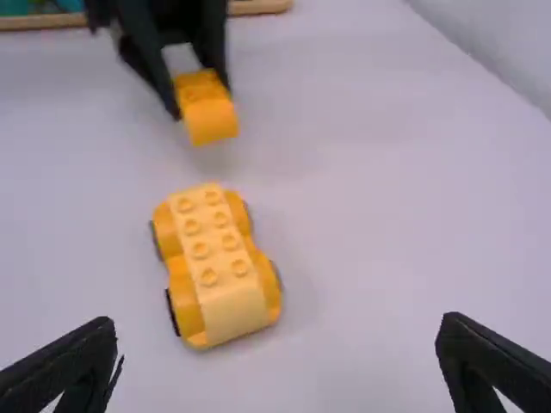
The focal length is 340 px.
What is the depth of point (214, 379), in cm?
17.8
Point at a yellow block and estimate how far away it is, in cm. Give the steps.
Pixel: (205, 102)
Opposite edges: (183, 113), (230, 98)
Apparent size = sqrt((230 - 183)^2 + (113 - 98)^2) = 49 px
Actual size ≈ 3.2 cm
Distance = focal length * actual size / apparent size = 340 * 3.2 / 49 = 22.2 cm
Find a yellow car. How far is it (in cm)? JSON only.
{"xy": [225, 287], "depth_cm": 16.8}
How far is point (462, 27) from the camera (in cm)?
46.6
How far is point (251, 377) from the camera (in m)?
0.18
